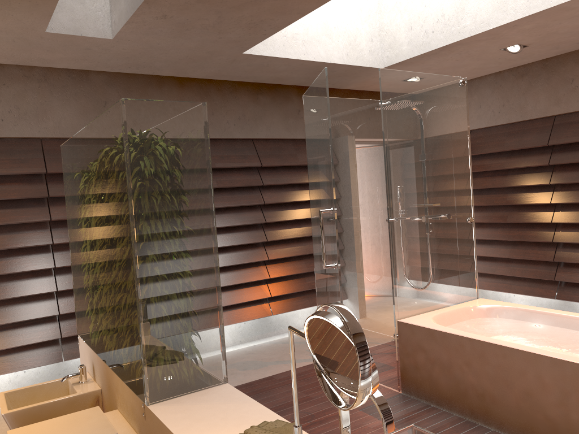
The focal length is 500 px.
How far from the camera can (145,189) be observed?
6.44ft

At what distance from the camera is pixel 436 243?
3.64 metres

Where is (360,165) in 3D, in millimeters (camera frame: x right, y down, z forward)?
(624, -450, 4406)

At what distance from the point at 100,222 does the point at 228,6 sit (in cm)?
144

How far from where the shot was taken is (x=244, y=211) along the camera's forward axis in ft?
16.4

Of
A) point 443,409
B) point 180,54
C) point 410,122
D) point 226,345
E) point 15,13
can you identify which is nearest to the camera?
point 15,13

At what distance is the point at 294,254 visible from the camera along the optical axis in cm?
524

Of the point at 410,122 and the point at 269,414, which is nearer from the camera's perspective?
the point at 269,414

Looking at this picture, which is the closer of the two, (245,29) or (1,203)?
(245,29)

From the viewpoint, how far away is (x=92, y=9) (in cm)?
322

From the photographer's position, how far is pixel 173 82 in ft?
15.1

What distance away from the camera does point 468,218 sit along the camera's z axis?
3829 mm

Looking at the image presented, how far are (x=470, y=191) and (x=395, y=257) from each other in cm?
93

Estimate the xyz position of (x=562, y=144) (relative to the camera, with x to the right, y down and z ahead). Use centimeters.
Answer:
(265, -70, 485)

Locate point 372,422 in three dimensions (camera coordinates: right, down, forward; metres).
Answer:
(0.50, 1.24, 3.02)

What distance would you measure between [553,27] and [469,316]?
7.28 ft

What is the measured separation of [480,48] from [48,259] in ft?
12.8

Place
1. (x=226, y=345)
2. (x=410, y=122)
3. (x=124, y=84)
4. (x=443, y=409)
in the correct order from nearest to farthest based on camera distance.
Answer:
(x=443, y=409) < (x=410, y=122) < (x=124, y=84) < (x=226, y=345)

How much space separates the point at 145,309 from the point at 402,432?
3.73 ft

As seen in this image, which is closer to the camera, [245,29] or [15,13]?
[15,13]

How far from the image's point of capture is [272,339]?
518 cm

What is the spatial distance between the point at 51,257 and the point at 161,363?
2.47 m

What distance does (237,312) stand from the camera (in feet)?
16.2
